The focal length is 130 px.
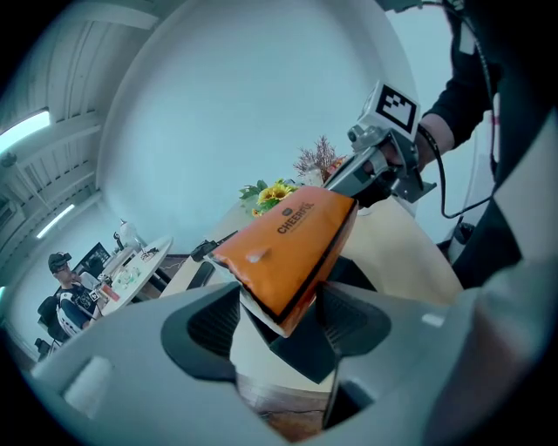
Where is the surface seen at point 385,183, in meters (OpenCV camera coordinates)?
(0.160, -0.056, 0.161)

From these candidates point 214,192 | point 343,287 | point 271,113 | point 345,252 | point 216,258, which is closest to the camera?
point 343,287

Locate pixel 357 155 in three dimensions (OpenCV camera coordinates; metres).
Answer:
(0.114, -0.094, 0.161)

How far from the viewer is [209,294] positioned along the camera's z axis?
63mm

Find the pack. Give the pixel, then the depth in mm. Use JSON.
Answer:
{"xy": [288, 245], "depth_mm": 94}

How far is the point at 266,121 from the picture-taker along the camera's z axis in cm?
81.5

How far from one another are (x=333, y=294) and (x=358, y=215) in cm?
46.9

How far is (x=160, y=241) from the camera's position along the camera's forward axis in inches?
42.66

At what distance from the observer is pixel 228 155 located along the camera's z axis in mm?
1004

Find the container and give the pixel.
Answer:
(292, 353)

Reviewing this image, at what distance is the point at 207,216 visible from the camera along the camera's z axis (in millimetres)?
1453

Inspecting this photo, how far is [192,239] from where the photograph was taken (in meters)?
1.794

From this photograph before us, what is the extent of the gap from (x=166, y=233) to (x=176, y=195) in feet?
3.460

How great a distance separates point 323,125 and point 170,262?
130.05 inches

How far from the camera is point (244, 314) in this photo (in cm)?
28.8

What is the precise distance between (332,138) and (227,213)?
943 millimetres

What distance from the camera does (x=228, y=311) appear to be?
7.0cm

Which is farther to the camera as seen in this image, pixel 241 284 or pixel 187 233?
pixel 187 233

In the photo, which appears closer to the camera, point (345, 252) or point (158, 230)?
point (345, 252)
